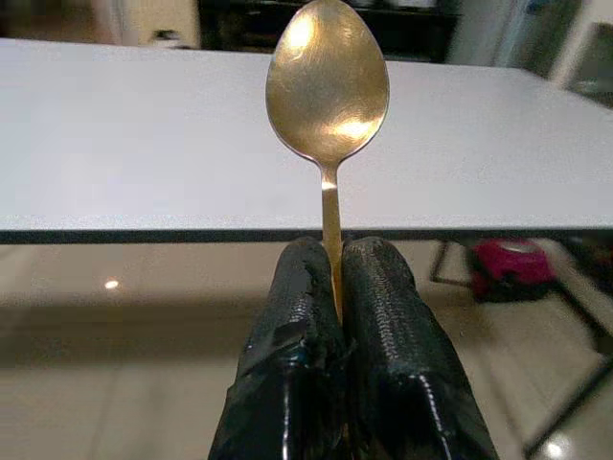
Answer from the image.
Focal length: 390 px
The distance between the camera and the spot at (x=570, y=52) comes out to 111.8 centimetres.
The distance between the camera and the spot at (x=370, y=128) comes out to 11.7 centimetres.
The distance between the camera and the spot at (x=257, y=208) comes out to 33.5 centimetres.
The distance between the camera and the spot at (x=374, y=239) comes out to 9.9 centimetres.
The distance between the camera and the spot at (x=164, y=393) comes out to 83.6 centimetres.
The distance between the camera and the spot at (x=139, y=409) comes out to 80.9 centimetres.
